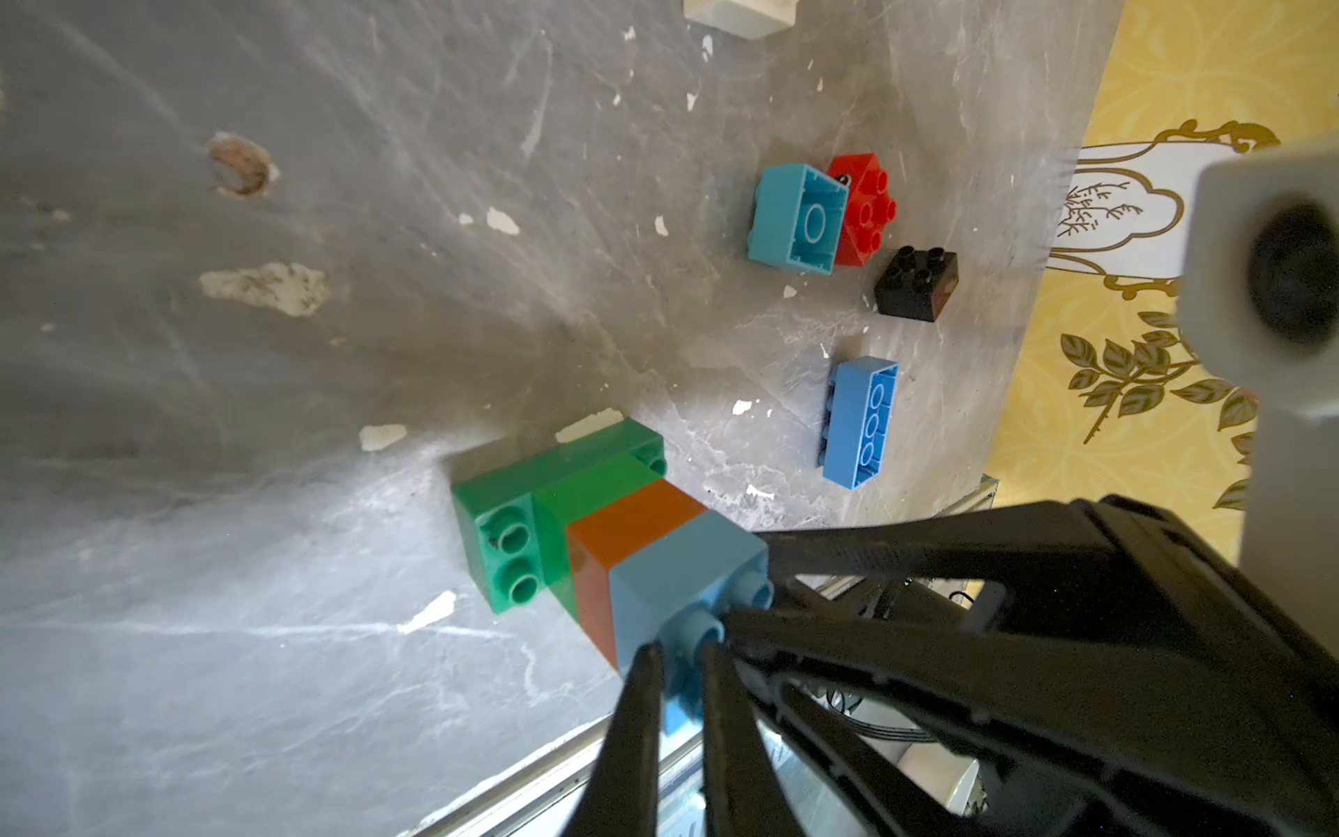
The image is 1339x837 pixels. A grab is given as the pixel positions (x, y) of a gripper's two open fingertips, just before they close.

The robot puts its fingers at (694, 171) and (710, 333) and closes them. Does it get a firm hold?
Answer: No

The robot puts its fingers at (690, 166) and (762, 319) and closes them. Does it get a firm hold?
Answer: No

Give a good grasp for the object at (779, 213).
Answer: [[751, 325], [809, 120]]

